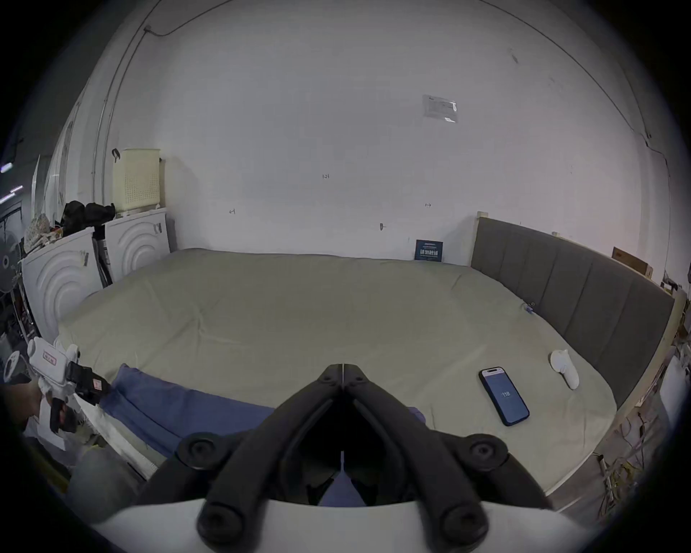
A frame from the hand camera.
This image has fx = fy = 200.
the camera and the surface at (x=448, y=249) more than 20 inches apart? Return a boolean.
true
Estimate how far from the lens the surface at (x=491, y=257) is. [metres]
~0.871 metres
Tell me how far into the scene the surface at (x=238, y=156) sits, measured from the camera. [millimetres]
~1067 millimetres
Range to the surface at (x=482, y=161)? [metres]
~0.966 metres
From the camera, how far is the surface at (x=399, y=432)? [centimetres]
~5.3 centimetres
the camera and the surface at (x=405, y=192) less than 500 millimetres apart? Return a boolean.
false
